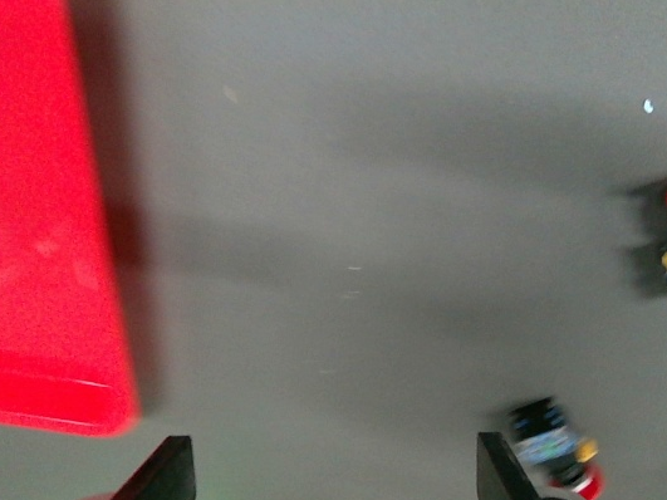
How far must you still advance to be level with the shallow red plastic tray at 44,346?
A: 18 centimetres
B: 9 centimetres
A

Sideways adjustment for the shallow red plastic tray at 44,346?
A: right by 22 centimetres
B: left by 22 centimetres
B

